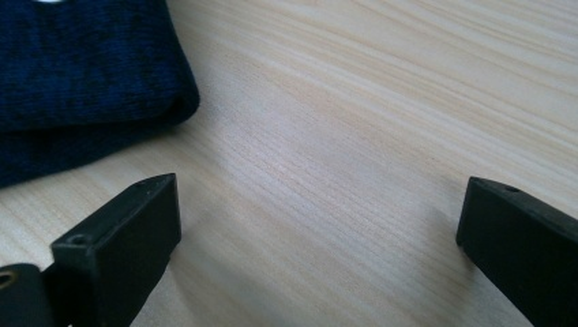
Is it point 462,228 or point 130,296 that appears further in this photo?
point 462,228

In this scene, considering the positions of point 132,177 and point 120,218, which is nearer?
point 120,218

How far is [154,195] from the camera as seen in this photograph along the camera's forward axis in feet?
0.225

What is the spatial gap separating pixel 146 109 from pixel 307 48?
77 millimetres

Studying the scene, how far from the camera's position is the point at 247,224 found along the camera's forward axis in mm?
102

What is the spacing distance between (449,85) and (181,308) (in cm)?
13.5

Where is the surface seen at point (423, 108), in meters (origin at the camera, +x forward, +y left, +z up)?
(0.123, -0.056, 0.023)

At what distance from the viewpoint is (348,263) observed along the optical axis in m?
0.096

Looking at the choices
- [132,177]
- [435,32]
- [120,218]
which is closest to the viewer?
[120,218]

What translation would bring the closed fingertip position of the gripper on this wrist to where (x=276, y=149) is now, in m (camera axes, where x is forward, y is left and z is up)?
(0.003, 0.014, 0.012)

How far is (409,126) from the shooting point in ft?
0.392

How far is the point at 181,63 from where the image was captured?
116 mm

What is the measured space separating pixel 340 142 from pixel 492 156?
0.192 ft

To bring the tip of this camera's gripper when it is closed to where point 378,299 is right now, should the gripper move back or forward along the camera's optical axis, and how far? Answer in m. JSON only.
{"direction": "back", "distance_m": 0.022}

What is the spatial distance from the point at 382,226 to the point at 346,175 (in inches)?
0.87

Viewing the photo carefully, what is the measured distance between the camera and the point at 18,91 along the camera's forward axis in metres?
0.102

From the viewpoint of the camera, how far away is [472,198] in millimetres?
78

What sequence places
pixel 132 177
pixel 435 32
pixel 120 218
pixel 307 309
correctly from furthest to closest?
1. pixel 435 32
2. pixel 132 177
3. pixel 307 309
4. pixel 120 218

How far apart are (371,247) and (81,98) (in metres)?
0.112

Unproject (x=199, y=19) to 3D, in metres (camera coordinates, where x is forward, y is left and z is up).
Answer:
(0.150, 0.045, 0.073)

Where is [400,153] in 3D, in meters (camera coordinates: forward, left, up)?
(0.114, -0.043, 0.004)

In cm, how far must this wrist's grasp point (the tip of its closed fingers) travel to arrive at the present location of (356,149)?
2.1

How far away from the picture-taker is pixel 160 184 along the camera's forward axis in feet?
0.239

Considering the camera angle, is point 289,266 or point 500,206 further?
point 289,266

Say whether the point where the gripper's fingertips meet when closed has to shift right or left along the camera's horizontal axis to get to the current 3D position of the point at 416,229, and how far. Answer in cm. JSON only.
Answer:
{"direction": "right", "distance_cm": 3.5}

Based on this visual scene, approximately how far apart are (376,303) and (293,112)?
76 mm

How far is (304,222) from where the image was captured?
0.102 meters
